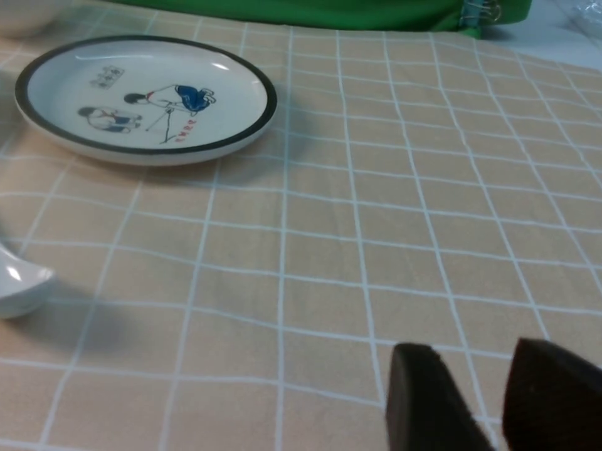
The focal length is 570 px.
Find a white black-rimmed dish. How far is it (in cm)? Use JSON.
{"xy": [147, 101], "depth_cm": 45.6}
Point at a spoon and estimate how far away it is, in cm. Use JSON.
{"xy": [7, 284], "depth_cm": 29.5}
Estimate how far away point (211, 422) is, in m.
0.254
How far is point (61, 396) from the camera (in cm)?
25.5
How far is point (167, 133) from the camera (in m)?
0.423
